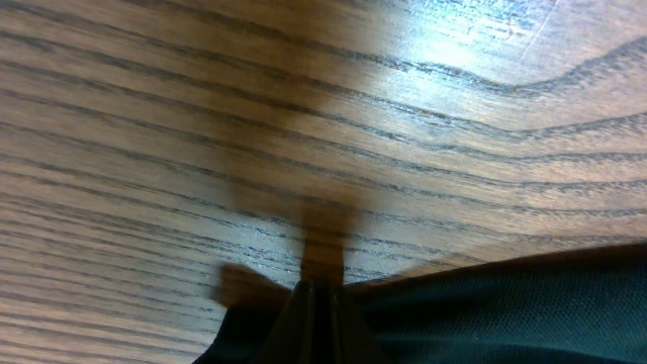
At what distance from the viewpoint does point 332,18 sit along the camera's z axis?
6.6 cm

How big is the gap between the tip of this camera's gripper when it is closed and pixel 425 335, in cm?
3.4

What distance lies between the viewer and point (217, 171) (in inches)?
3.22

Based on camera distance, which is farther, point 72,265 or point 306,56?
point 72,265

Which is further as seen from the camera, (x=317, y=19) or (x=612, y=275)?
(x=612, y=275)

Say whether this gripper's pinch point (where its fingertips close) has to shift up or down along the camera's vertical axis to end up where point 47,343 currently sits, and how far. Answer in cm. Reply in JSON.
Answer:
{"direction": "down", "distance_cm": 2.2}

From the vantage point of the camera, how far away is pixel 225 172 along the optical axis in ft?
0.269

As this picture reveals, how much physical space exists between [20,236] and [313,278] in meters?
0.084

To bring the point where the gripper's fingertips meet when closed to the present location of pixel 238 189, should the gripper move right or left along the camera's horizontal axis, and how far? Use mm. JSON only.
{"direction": "left", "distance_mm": 21}

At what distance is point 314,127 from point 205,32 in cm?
3.0

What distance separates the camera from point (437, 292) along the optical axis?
95mm

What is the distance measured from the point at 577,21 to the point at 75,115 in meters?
0.111

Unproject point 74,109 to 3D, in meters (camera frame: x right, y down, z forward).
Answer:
(-0.058, -0.017, 0.076)

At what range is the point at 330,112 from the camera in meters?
0.075

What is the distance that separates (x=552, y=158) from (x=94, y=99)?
0.109 meters

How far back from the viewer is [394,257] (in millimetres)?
93

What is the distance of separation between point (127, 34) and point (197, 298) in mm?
75

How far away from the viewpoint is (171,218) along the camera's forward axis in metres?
0.088

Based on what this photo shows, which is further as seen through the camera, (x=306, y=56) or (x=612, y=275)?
(x=612, y=275)

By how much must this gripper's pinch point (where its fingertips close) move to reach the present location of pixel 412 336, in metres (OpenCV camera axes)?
(0.028, 0.013, 0.005)

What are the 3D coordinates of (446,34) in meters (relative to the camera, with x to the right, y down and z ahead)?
(0.025, -0.030, 0.067)

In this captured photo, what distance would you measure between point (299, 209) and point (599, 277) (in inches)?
3.33

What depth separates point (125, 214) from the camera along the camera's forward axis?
8.8cm

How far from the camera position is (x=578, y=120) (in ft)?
0.244

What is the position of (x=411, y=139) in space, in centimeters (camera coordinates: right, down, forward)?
(2.0, -1.0, 7.7)
